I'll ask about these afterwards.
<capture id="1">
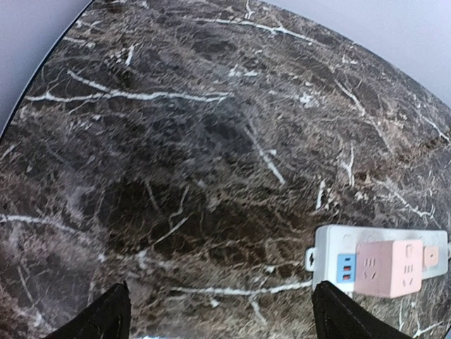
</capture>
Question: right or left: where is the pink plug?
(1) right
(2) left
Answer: (1)

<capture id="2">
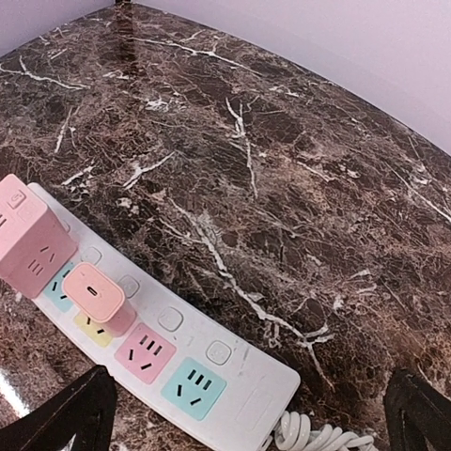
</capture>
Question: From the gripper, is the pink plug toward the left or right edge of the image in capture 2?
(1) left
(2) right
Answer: (1)

